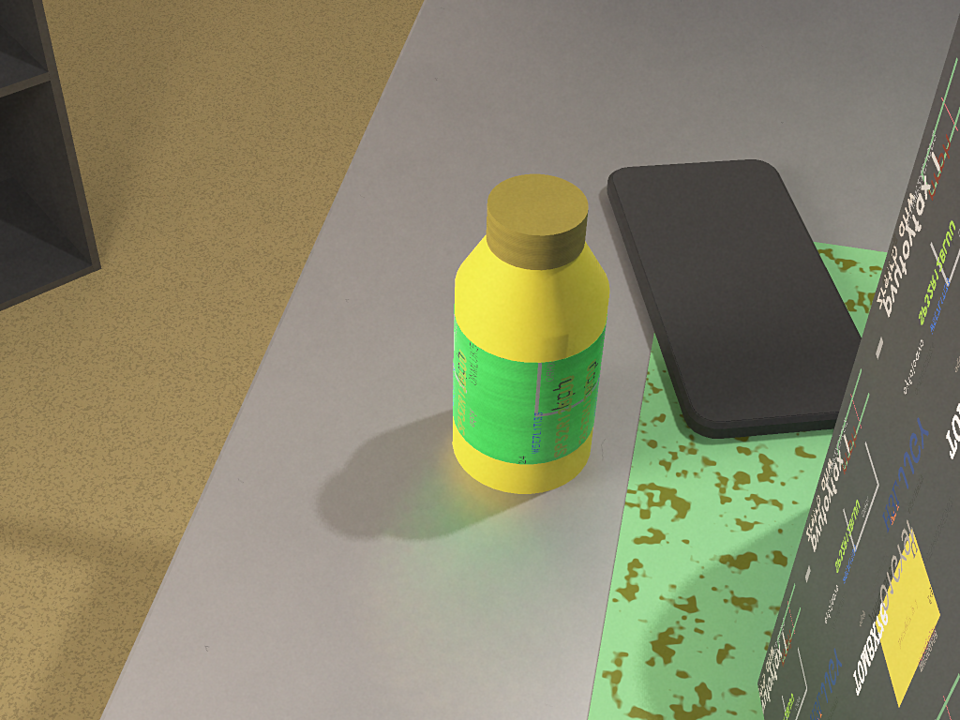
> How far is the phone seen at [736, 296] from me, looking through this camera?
Estimated at 51.4 centimeters.
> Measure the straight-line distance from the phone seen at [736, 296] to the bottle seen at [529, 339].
I'd say 14.0 centimeters.
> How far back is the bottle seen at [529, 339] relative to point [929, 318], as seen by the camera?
Roughly 14.3 centimeters farther from the camera.
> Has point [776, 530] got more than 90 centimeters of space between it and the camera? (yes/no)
No
